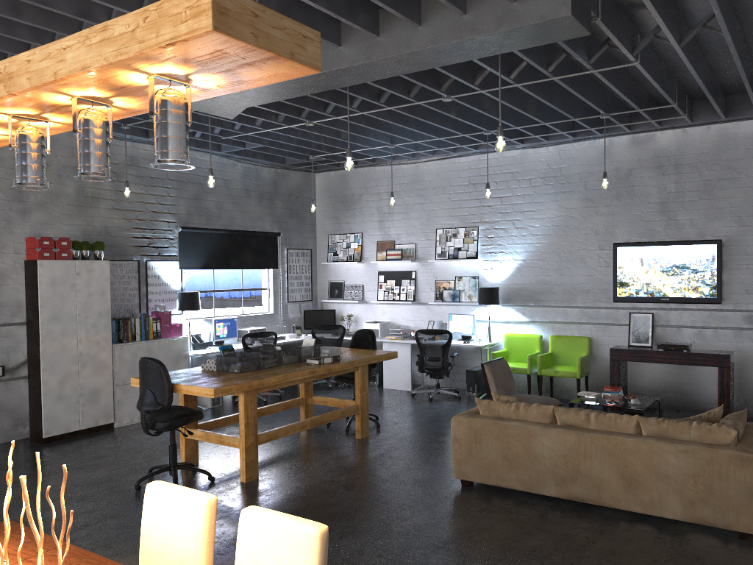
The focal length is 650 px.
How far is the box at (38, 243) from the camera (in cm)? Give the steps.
Endpoints: (25, 242), (54, 242)
True span ≈ 32.6 cm
Apparent span = 54 - 25 = 29 px
Depth = focal length * true span / apparent span = 650 * 32.6 / 29 = 730.7 cm
